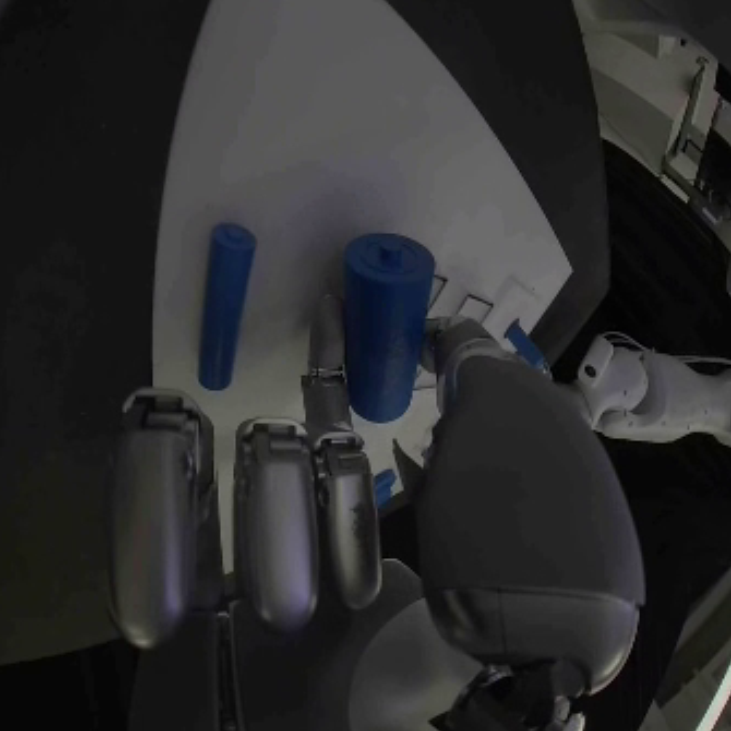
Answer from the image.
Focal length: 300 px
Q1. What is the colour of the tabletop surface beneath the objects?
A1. White or light grey

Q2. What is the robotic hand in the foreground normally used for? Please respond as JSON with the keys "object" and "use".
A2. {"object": "robotic hand", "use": "grasping and manipulating objects"}

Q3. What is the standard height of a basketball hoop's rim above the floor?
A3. 10 feet (about 3.05 metres)

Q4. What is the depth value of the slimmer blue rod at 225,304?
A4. 88 mm

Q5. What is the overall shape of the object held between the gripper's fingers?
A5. A cylinder

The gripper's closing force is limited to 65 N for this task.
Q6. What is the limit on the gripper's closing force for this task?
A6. 65 N

